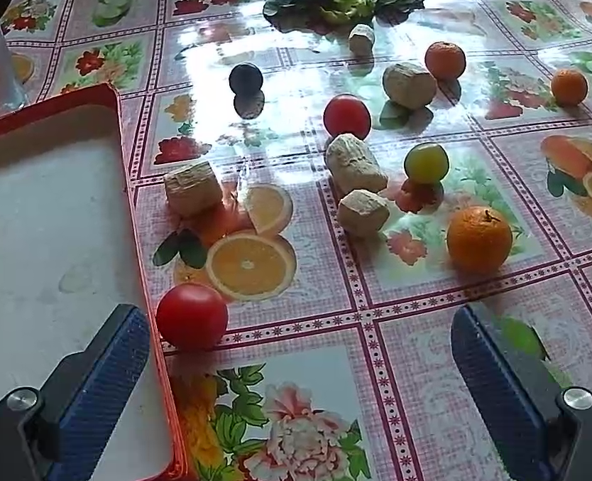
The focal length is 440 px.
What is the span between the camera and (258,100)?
1.089ft

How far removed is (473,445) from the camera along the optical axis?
161mm

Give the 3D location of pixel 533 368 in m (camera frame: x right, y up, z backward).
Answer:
(0.050, -0.028, -0.081)

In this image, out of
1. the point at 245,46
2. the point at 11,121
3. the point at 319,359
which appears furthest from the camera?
the point at 245,46

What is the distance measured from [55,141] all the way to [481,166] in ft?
1.060

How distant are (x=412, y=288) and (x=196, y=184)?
13.0cm

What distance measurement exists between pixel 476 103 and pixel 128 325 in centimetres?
31.5

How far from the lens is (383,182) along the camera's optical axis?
0.807ft

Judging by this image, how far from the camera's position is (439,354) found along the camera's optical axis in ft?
0.624

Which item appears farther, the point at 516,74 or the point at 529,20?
the point at 529,20

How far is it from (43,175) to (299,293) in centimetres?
21.5

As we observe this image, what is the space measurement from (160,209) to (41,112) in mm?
164

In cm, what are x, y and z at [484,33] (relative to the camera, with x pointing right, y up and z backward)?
(20.2, 21.5, -39.6)

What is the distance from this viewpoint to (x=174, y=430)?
0.144m

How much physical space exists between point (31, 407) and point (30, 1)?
1.876 feet

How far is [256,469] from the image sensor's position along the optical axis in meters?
0.162

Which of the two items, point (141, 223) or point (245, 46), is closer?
point (141, 223)

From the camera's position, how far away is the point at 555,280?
0.684 feet

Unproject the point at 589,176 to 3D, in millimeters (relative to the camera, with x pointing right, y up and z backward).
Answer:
(208, 39, -257)

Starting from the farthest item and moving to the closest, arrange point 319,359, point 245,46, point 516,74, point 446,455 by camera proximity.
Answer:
point 245,46 > point 516,74 > point 319,359 > point 446,455

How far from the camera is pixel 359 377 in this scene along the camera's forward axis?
18.6 centimetres

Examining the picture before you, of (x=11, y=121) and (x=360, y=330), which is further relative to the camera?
(x=11, y=121)

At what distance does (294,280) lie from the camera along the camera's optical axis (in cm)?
22.3
